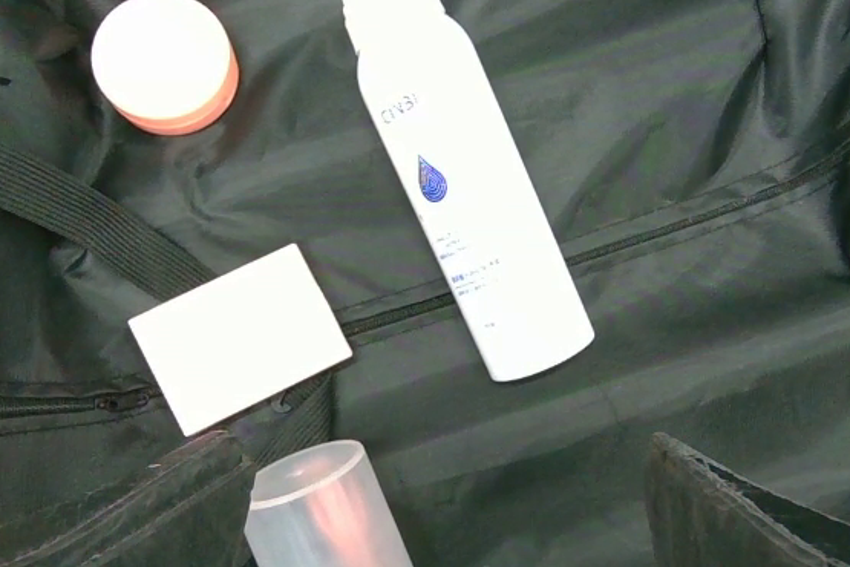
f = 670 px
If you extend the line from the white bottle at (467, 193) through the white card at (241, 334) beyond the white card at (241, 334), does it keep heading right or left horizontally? left
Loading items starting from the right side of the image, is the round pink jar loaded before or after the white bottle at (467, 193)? after
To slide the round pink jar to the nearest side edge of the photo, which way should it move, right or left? left
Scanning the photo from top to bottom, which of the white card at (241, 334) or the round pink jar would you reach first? the round pink jar
